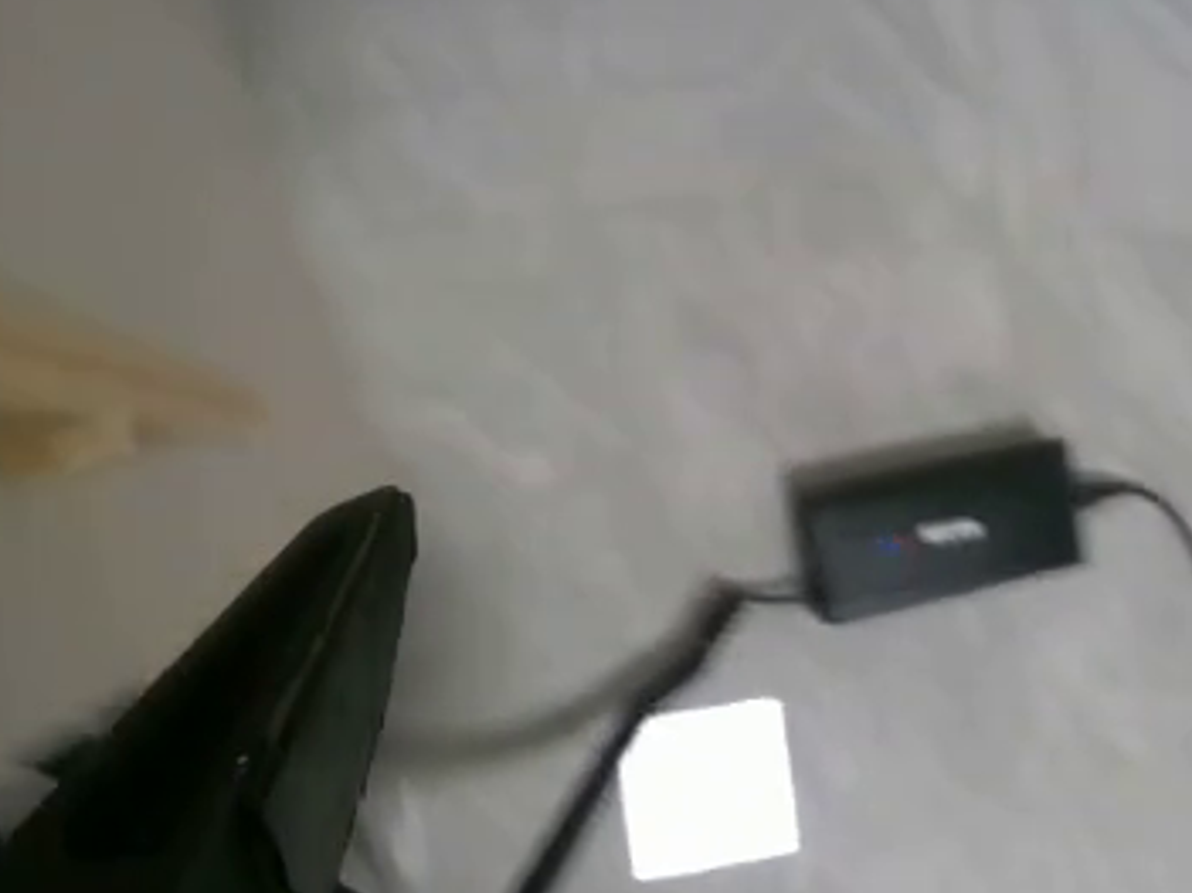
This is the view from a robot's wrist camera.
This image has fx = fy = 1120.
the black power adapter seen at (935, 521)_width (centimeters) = 11.5
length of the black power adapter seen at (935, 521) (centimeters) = 21.4
